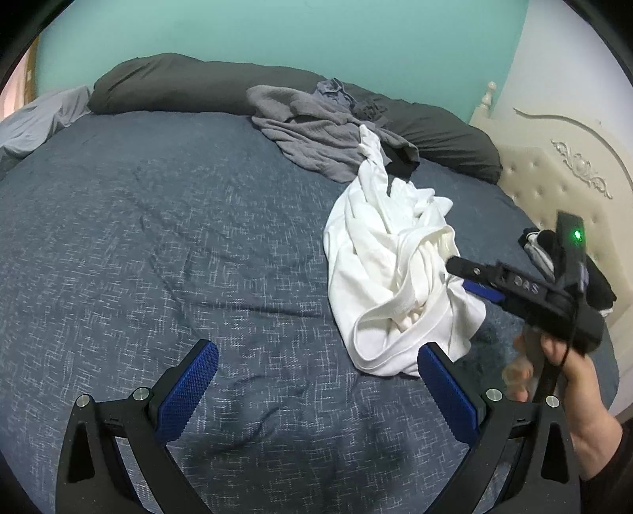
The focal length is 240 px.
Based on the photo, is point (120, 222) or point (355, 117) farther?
point (355, 117)

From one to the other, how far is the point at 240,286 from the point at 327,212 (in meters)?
0.20

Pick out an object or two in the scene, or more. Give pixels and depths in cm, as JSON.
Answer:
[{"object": "long dark grey bolster pillow", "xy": [190, 85], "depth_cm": 52.4}]

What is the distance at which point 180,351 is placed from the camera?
0.579 feet

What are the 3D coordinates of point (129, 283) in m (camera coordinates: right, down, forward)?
(-0.188, 0.013, 0.188)

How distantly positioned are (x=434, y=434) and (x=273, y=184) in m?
0.42

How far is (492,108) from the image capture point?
843 mm

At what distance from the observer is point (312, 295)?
253 mm

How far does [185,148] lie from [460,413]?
0.57 metres

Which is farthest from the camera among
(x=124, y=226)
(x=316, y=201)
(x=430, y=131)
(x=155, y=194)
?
(x=430, y=131)

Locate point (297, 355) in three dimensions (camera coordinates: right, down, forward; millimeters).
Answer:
(-18, 75, 205)

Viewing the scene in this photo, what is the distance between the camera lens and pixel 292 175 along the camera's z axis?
1.432 ft

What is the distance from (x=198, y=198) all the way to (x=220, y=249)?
0.368 ft

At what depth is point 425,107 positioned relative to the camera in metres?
0.81

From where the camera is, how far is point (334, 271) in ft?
0.88

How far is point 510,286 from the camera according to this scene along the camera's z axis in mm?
149

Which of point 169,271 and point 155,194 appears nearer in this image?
point 169,271

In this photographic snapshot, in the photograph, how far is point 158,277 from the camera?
205 mm
